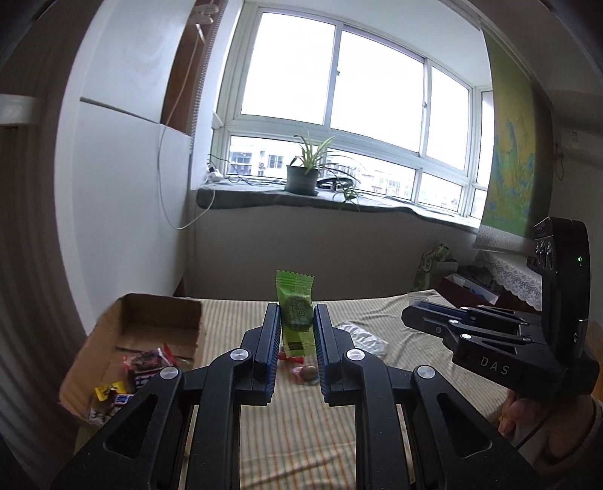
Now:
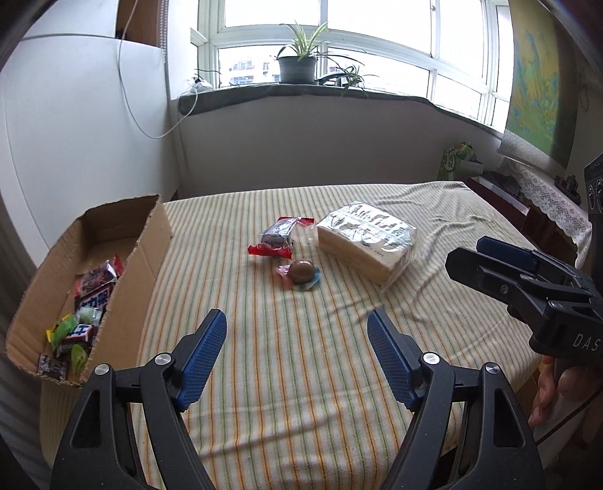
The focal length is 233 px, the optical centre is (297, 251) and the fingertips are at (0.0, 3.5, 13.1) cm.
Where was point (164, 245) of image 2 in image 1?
[203, 342]
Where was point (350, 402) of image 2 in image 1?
[344, 449]
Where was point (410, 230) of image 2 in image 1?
[384, 344]
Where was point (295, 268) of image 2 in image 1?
[305, 370]
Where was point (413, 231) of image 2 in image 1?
[386, 345]
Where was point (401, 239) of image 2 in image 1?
[377, 352]
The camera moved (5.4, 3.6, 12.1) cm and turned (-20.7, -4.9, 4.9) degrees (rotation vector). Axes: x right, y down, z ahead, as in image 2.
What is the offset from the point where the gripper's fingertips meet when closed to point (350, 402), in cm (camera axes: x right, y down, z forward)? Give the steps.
In image 1: (344, 449)
Lens distortion: too large to triangulate
Depth ≈ 14.3 cm
Right of the camera ≈ 3.9 cm
Down from the camera ≈ 11.2 cm
Offset = (right, down, depth) - fingertips = (3.9, 11.2, 14.3) - (0.0, 3.5, 13.1) = (3.9, 7.7, 1.2) cm
If I closed now, would that point be between the fingertips? no
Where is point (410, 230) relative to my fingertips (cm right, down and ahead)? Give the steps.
In image 1: (384, 344)
Lens distortion: too large to triangulate
Depth ≈ 24.1 cm
Right of the camera ≈ 12.8 cm
Down from the camera ≈ -2.4 cm
Offset = (right, down, depth) - fingertips = (12.8, -2.4, 24.1) - (0.0, 3.5, 13.1) = (12.8, -5.9, 11.0) cm
If I closed now, would that point be between the fingertips? no
